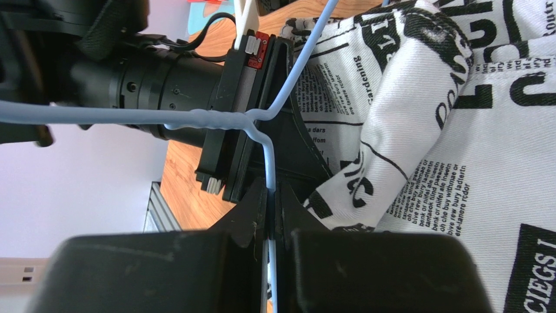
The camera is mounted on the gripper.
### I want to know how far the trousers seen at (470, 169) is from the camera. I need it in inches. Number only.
6.1

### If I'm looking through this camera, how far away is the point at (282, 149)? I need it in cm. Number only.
17.3

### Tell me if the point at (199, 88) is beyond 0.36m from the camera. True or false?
false

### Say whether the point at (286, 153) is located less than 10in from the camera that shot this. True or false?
true

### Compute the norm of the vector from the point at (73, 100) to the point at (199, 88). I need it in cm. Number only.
7.9

